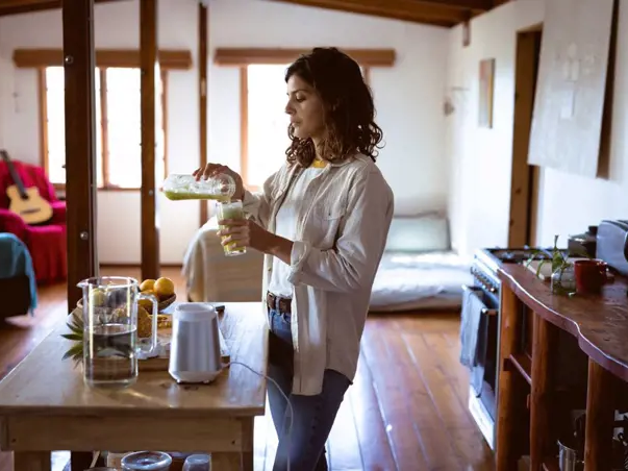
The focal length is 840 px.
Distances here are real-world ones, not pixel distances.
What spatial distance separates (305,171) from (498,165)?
382cm

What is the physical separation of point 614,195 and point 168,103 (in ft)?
17.3

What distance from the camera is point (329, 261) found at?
6.53 feet

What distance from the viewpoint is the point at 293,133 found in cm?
231

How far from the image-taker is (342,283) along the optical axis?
6.58 feet

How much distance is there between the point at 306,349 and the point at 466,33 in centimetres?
551

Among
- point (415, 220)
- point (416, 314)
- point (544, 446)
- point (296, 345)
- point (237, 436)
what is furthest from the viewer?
point (415, 220)

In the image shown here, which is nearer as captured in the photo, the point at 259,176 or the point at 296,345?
the point at 296,345

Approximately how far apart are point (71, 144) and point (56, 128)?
569 cm

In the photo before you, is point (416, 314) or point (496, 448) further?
point (416, 314)

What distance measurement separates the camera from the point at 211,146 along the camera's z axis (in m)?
8.19

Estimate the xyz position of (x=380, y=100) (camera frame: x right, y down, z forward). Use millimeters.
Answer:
(651, -1317, 8197)

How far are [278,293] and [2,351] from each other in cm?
343

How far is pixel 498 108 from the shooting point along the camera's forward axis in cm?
586

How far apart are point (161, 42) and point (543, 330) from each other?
20.1 ft

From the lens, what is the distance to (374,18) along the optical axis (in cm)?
805

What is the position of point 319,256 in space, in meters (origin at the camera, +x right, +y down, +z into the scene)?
(0.01, 0.05, 2.00)

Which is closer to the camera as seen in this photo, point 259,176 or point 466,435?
point 466,435

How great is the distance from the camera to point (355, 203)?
2.02 metres

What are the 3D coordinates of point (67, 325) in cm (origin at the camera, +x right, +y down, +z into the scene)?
(-65, 24, 222)

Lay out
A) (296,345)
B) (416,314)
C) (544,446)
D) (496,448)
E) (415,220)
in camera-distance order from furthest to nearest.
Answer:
(415,220) > (416,314) > (496,448) > (544,446) > (296,345)

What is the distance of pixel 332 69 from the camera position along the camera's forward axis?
2.10 m

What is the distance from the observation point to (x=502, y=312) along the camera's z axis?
3.22 metres
